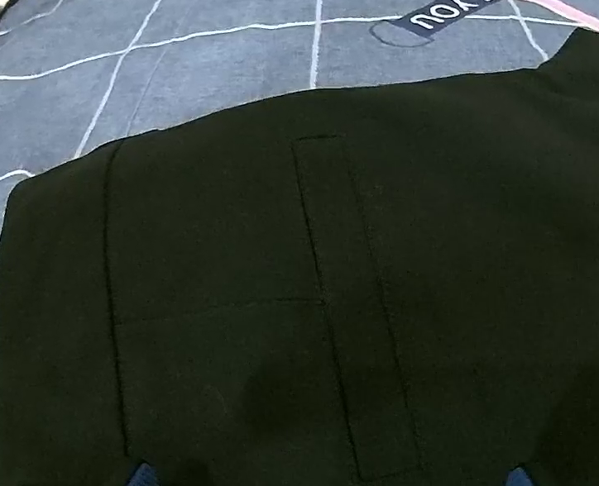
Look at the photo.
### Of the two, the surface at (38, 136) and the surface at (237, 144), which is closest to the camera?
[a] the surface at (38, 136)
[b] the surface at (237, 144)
b

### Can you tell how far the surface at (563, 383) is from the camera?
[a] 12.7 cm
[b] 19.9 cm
a

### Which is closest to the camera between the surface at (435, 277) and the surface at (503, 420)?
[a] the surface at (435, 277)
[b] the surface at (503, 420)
b

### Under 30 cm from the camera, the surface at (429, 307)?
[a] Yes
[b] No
a

